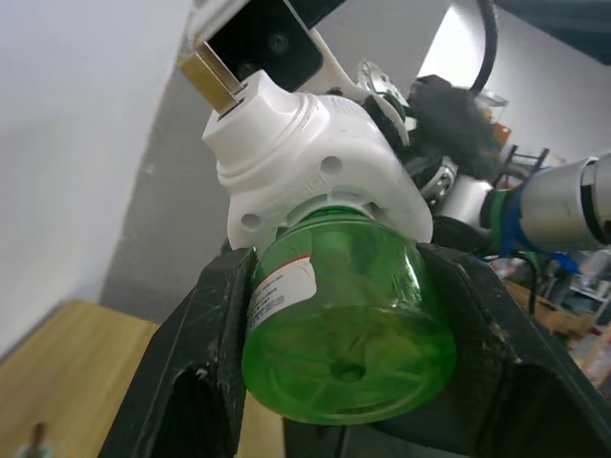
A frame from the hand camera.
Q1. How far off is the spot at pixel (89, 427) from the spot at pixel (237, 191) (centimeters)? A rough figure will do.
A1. 36 cm

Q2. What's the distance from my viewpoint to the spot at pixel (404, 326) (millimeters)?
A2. 70 mm

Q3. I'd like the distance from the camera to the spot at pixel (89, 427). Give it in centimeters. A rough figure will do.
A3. 35 cm

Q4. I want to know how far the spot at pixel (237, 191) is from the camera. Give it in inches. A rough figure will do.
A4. 4 in

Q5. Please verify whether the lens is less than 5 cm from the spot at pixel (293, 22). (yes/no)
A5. no

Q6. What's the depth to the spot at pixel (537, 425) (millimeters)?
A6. 59 mm

